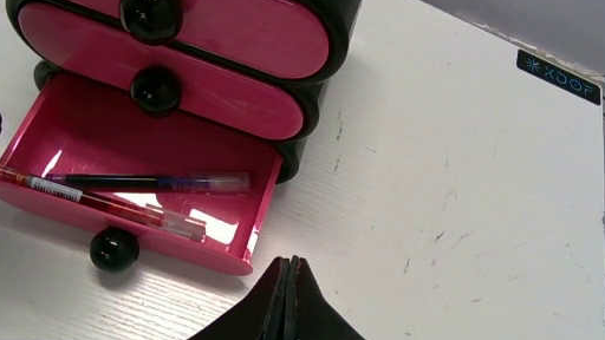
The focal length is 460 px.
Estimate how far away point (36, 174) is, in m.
0.318
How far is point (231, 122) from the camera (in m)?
0.304
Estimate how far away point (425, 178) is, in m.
0.419
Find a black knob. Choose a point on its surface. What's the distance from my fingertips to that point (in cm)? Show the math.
Where the fingertips would meet: pixel (290, 269), depth ≈ 14.9 cm
Black knob: pixel (150, 7), depth ≈ 22.0 cm
Forward = object depth − fingertip depth = 22.0 − 14.9 = 7.1 cm
Right of the fingertips ≈ -7.0 cm
Down from the fingertips ≈ -11.7 cm
Straight-line distance = √(forward² + right² + down²) = √(7.1² + (-7.0)² + (-11.7)²) = 15.4 cm
